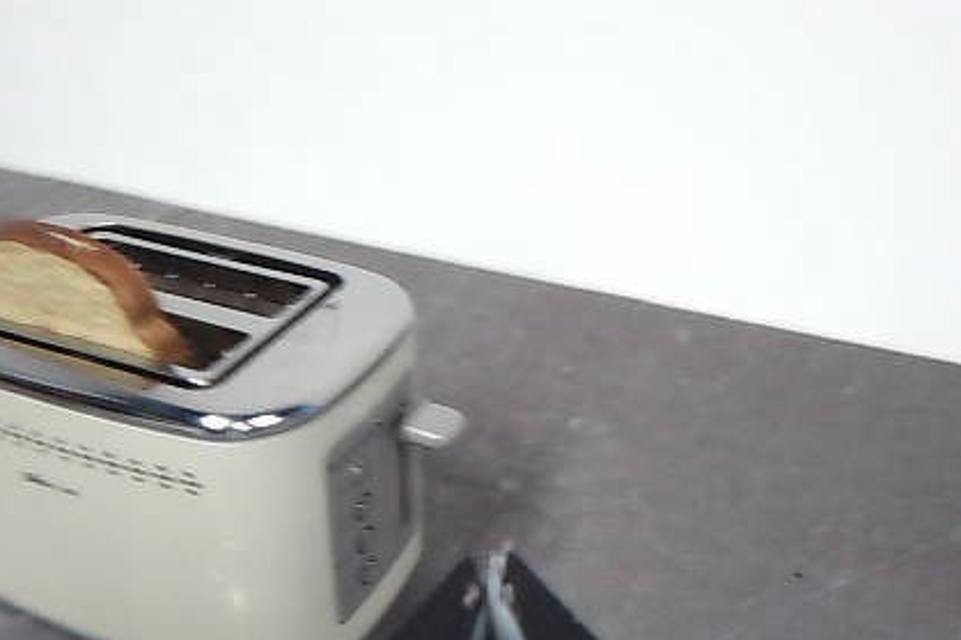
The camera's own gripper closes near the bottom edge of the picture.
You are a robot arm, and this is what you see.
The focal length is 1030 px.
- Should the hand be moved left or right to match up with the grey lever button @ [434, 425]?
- left
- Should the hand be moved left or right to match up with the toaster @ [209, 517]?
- left
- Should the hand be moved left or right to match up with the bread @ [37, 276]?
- left
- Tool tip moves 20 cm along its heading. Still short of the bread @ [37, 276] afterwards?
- yes
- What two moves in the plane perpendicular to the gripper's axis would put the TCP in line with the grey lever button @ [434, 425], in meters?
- 0.027 m left and 0.127 m down
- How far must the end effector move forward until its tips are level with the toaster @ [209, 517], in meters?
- approx. 0.290 m
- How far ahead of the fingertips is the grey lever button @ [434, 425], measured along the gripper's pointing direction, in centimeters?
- approx. 35.0 cm
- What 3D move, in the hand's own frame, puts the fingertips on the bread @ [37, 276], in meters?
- 0.200 m left, 0.050 m down and 0.340 m forward
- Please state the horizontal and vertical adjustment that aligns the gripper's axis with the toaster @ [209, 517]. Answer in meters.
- 0.121 m left and 0.144 m down
